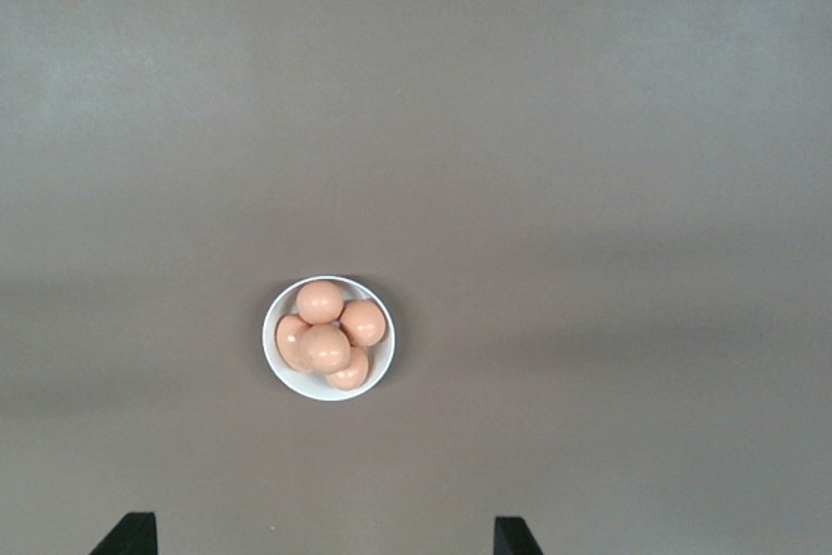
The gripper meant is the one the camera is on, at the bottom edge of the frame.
How far is the bowl at pixel x=310, y=385 displaced sideways from the gripper fingers? left by 0.04 m
Estimate the distance between the fingertips and the brown egg at pixel x=362, y=321. 0.35 m
distance from camera to the bowl at pixel x=310, y=385? 0.55 m
